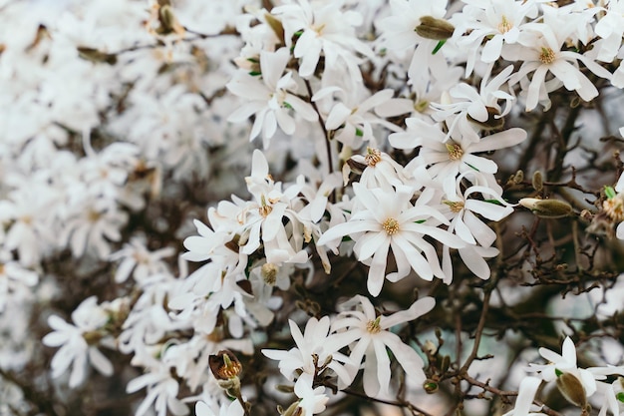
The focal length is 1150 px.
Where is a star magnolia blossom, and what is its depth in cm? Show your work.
Location: (394, 234)
Edges: (333, 226), (463, 245)
Span in pixels = sqrt((463 - 333)^2 + (245 - 226)^2) = 131 px
True span: about 8.2 cm
Depth = focal length * true span / span in pixels = 1150 * 8.2 / 131 = 72.0 cm
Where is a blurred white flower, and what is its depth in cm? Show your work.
Location: (269, 97)
Edges: (263, 51), (268, 146)
Span in pixels = sqrt((268 - 263)^2 + (146 - 51)^2) = 95 px
True span: about 6.8 cm
Depth = focal length * true span / span in pixels = 1150 * 6.8 / 95 = 82.3 cm
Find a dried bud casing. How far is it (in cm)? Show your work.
Location: (547, 208)
Edges: (518, 203), (571, 211)
Span in pixels = sqrt((571 - 518)^2 + (211 - 203)^2) = 54 px
True span: about 3.3 cm
Depth = focal length * true span / span in pixels = 1150 * 3.3 / 54 = 70.3 cm
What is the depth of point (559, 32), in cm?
73.2
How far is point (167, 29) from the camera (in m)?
0.960
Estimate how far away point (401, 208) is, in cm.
72.0
